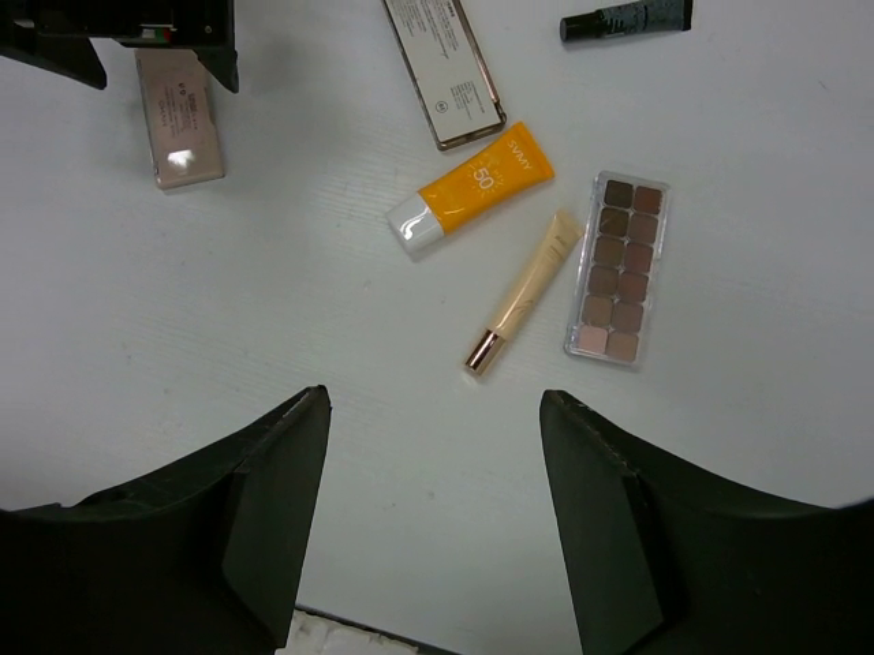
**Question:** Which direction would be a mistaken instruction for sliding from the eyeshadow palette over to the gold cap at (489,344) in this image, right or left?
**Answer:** right

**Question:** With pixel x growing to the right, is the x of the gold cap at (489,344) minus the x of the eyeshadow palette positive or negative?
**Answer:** negative

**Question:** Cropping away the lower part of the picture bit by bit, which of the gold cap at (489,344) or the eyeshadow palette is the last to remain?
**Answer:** the eyeshadow palette

